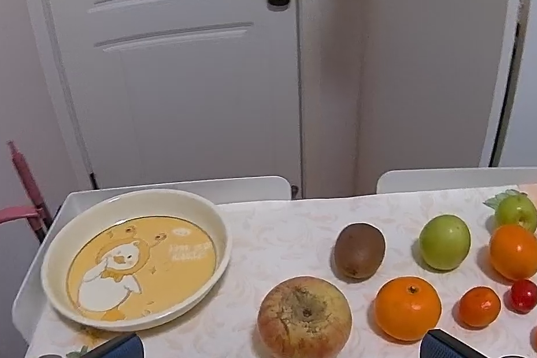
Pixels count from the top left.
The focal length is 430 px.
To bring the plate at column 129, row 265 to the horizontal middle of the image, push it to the right.
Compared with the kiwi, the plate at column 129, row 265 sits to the left in the photo.
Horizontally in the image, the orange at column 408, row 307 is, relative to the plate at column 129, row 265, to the right.
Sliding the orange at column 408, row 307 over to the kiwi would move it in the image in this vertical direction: up.
